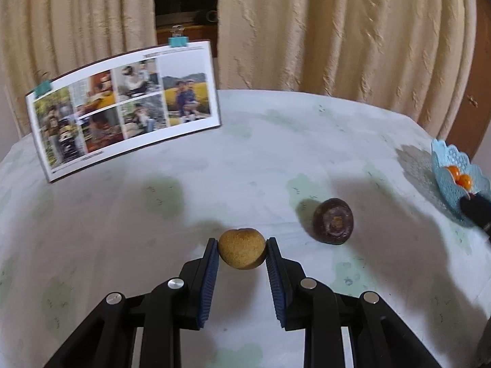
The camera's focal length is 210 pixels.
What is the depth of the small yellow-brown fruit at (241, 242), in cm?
11.8
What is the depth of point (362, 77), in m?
0.547
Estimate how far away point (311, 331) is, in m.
0.052
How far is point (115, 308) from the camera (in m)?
0.057
